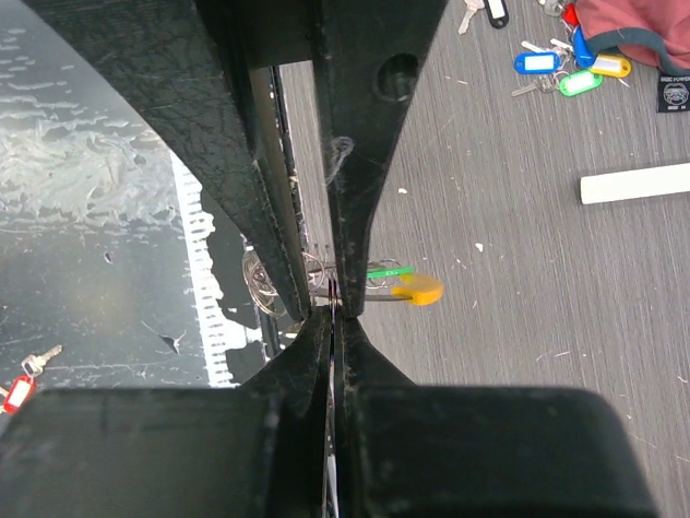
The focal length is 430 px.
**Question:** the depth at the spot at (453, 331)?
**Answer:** 19.1 inches

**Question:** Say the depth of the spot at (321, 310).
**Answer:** 5.4 inches

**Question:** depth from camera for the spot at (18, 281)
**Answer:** 19.3 inches

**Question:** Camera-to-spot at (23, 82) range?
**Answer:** 19.1 inches

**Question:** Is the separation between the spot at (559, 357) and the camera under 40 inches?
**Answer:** Yes

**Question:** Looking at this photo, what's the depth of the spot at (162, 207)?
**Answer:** 19.2 inches

